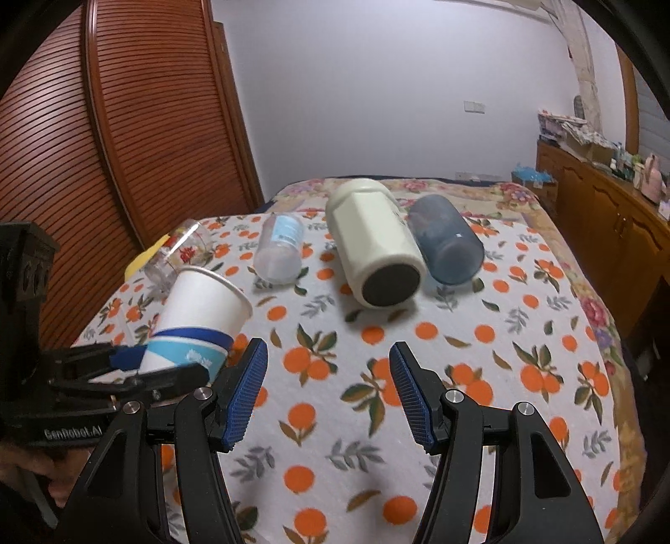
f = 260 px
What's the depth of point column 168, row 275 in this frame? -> Depth: 30.8 centimeters.
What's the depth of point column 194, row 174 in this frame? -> Depth: 95.1 centimeters.
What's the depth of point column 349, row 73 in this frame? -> Depth: 153.8 centimeters.
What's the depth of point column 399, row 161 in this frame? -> Depth: 194.0 centimeters.
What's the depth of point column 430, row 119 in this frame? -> Depth: 163.2 centimeters.
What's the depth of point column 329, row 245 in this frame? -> Depth: 35.3 centimeters.
